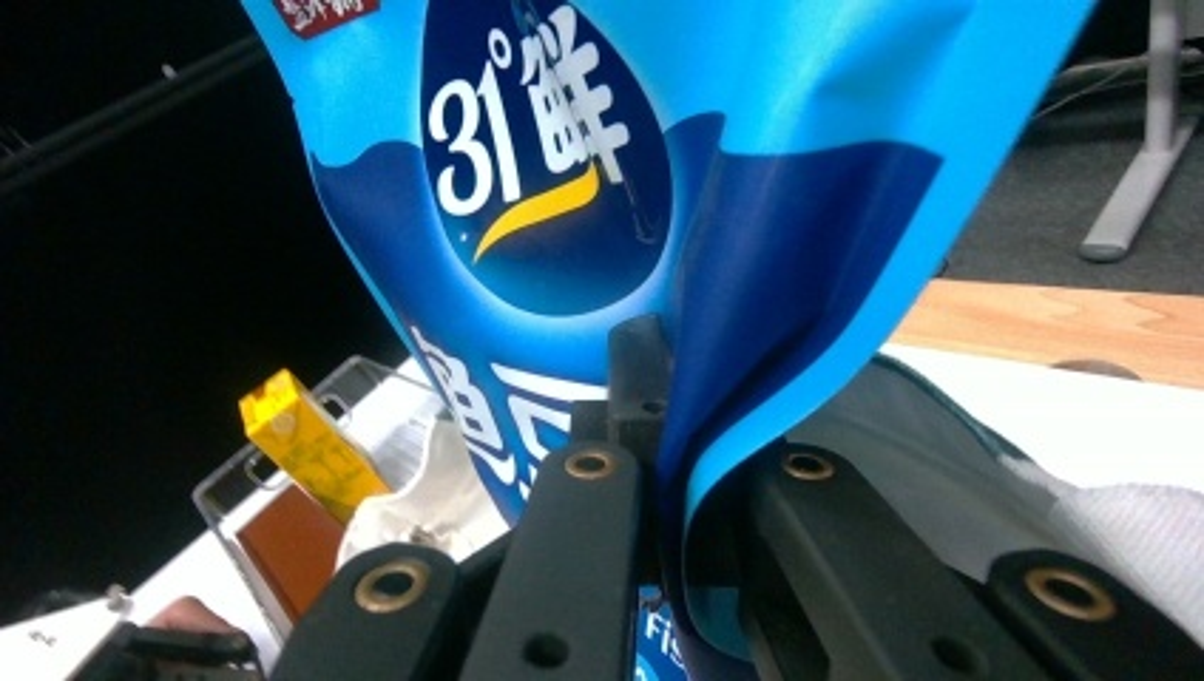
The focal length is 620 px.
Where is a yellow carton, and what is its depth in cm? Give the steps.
Position in the image: (291, 427)
Edges: (287, 469), (336, 426)
Span in the image = sqrt((336 - 287)^2 + (469 - 426)^2) = 65 px
Real span: about 4.2 cm
Distance = focal length * real span / span in the image = 620 * 4.2 / 65 = 40.1 cm
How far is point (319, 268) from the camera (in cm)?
117.8
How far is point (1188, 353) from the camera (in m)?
0.307
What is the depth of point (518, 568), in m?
0.057
